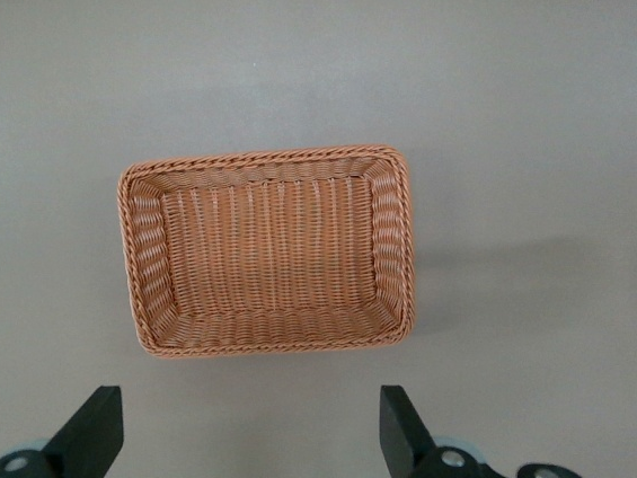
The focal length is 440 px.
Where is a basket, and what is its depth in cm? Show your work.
Pixel: (257, 250)
Endpoints: (126, 262), (410, 242)
Size in pixels = sqrt((410 - 126)^2 + (262 - 242)^2) = 285 px
Actual size ≈ 34.1 cm
Depth = focal length * actual size / size in pixels = 440 * 34.1 / 285 = 52.6 cm
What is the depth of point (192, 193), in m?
0.57
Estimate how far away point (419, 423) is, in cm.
12.3
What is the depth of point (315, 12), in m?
0.54
